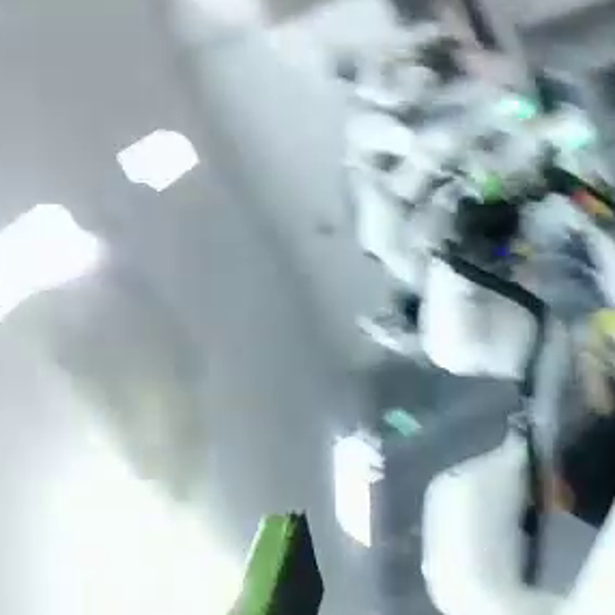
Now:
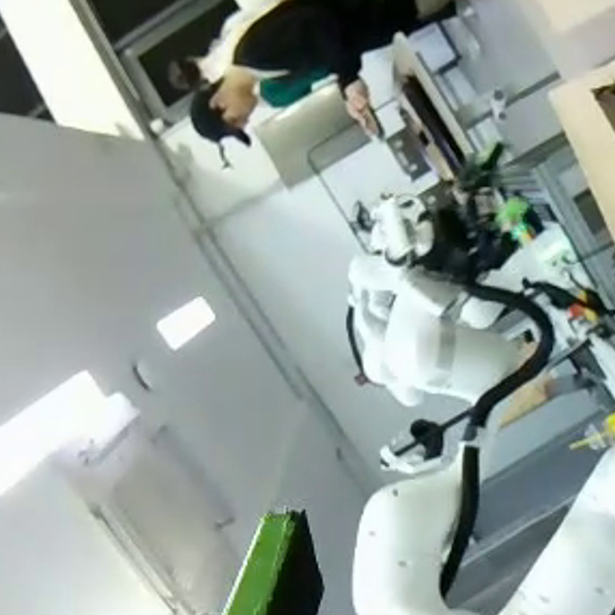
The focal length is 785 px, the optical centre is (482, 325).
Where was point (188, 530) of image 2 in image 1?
[147, 379]
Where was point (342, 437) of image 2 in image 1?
[308, 291]
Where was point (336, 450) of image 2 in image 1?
[298, 303]
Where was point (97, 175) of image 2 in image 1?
[86, 1]
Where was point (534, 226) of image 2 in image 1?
[546, 103]
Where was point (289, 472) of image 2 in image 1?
[251, 323]
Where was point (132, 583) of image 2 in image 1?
[95, 439]
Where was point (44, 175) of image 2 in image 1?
out of view
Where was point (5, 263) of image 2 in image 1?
out of view
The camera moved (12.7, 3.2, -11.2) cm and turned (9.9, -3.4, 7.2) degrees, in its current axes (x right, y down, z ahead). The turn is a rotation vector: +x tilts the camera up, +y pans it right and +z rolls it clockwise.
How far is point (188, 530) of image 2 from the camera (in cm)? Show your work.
In image 1: (147, 379)
Lens distortion: too large to triangulate
Estimated depth ≈ 308.5 cm
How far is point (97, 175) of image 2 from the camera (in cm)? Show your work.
In image 1: (86, 1)
Lens distortion: too large to triangulate
Estimated depth ≈ 433.9 cm
